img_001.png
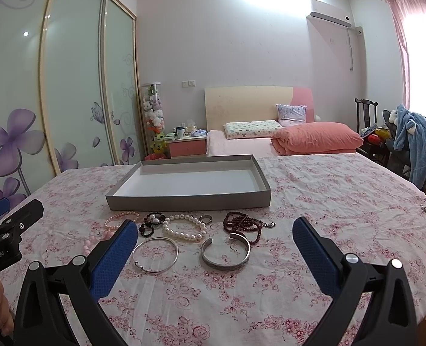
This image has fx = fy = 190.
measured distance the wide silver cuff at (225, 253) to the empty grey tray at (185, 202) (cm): 12.4
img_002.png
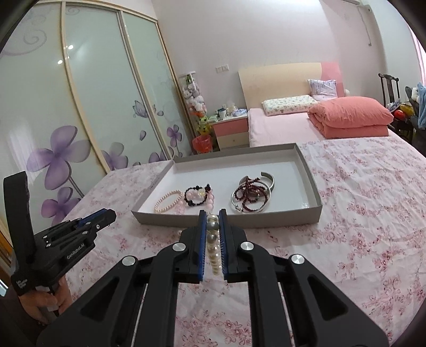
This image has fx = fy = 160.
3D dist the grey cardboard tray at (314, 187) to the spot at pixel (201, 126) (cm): 209.3
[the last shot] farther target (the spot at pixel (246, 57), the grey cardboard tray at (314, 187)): spot at pixel (246, 57)
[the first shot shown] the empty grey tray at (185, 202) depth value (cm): 33.0
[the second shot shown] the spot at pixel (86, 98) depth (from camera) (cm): 80.8
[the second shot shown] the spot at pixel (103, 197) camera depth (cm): 45.7
